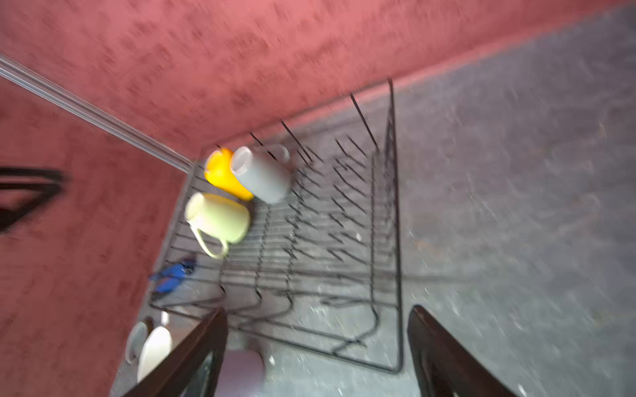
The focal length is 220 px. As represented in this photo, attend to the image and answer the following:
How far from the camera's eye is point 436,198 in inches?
13.10

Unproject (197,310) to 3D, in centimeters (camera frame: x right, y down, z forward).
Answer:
(-26.7, 25.2, 51.1)

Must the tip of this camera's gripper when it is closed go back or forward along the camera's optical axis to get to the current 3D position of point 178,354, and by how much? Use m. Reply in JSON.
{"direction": "back", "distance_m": 0.024}

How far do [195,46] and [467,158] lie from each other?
523 millimetres

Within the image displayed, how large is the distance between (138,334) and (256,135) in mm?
589

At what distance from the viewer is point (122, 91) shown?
1.881ft

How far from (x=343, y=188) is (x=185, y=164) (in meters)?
0.693

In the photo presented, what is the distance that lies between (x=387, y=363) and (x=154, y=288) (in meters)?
0.595

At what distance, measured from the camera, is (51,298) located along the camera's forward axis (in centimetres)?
54.8

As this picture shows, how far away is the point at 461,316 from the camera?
26.9 cm

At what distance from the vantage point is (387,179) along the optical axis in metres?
0.386

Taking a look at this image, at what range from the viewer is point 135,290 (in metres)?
0.692

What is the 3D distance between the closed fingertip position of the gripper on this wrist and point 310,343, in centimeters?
30.7

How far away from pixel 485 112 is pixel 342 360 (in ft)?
1.328

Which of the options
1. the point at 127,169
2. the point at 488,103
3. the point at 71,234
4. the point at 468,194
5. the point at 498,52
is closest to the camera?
the point at 468,194

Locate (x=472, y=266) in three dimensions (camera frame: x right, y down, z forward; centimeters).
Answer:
(19.9, 8.6, 28.0)

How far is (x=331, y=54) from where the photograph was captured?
0.427m

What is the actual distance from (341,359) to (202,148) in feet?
2.384

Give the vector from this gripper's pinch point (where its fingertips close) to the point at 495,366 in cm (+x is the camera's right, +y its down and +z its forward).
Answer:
(19.5, 12.3, 14.4)

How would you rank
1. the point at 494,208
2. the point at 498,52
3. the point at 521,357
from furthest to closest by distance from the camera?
1. the point at 498,52
2. the point at 494,208
3. the point at 521,357

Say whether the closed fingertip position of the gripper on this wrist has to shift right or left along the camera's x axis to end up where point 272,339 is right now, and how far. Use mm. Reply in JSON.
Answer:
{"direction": "left", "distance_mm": 70}

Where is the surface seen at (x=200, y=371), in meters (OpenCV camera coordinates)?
(-0.042, 0.061, 0.081)

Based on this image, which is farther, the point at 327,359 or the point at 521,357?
the point at 327,359

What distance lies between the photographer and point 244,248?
1.657 ft

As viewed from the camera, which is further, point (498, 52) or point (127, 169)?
point (127, 169)

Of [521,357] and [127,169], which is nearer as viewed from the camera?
[521,357]

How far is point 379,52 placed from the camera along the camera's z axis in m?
0.413
